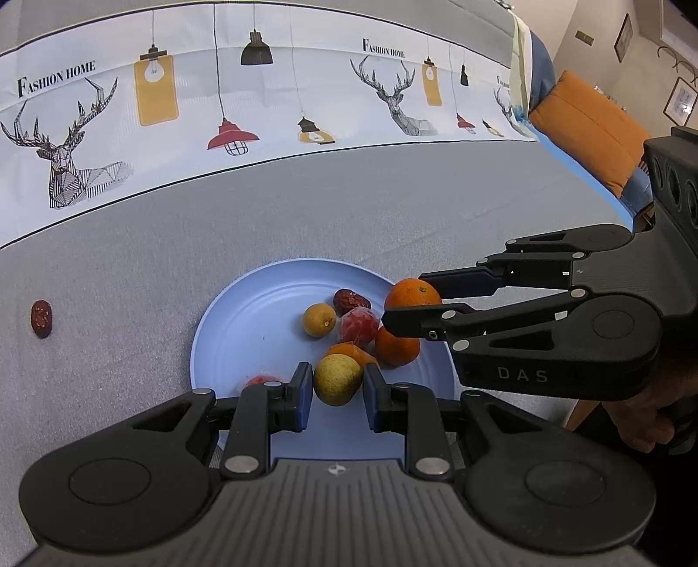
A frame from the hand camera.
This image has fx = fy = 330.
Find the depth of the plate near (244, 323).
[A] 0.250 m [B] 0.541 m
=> [A] 0.250 m
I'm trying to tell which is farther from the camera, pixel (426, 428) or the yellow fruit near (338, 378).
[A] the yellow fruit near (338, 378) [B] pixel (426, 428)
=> [A] the yellow fruit near (338, 378)
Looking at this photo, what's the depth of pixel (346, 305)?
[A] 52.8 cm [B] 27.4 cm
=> [B] 27.4 cm
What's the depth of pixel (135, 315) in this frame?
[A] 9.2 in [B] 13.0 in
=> [A] 9.2 in
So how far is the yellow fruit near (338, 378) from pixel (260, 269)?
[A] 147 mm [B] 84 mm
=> [A] 147 mm
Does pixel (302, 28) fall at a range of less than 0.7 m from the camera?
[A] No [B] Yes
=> [B] Yes
